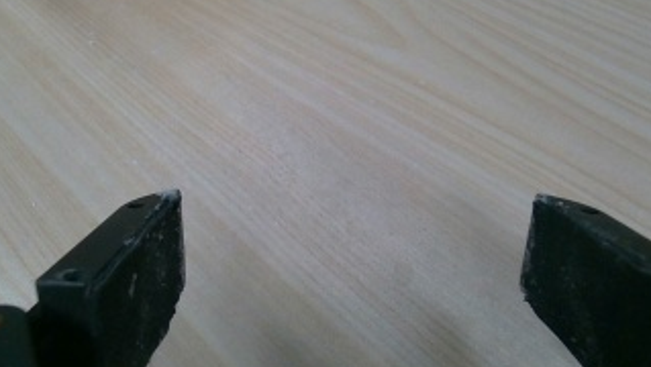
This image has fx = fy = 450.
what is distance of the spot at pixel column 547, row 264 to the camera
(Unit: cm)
8.9 centimeters.
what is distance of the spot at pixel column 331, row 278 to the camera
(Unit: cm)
13.2 centimeters.
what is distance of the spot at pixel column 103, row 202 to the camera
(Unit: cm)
14.4 centimeters.
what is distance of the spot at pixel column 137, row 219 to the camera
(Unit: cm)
7.9 centimeters.
